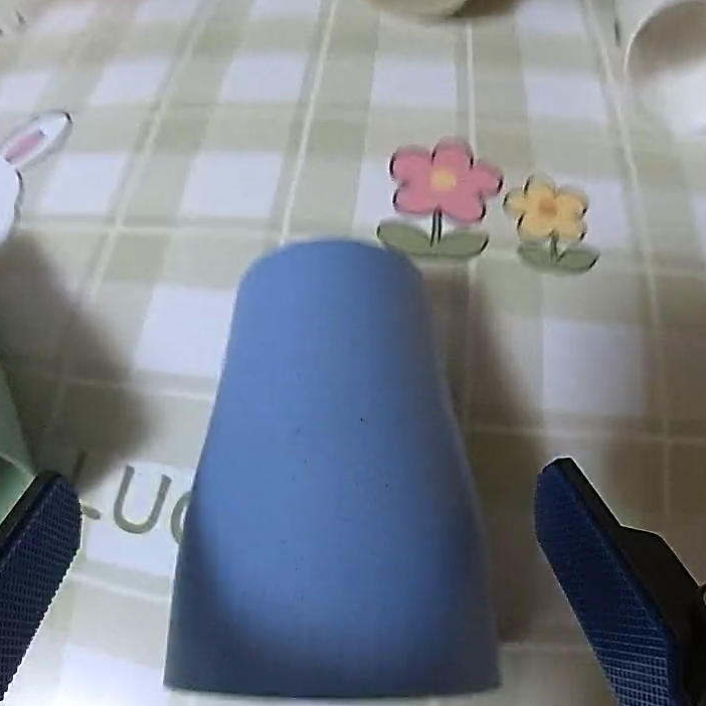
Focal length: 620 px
Q1. Say how far the white cup seen at (694,47) is from the blue cup seen at (331,560). (in centimeters) Answer in a sentence.
A1. I'd say 26.1 centimeters.

Q2. What's the actual width across the blue cup seen at (331,560)? (in centimeters) Tell me briefly.
A2. Just about 5.6 centimeters.

Q3. Could you estimate how far the blue cup seen at (331,560) is from the camera? (in centimeters) Answer in a sentence.
A3. That's 10.0 centimeters.

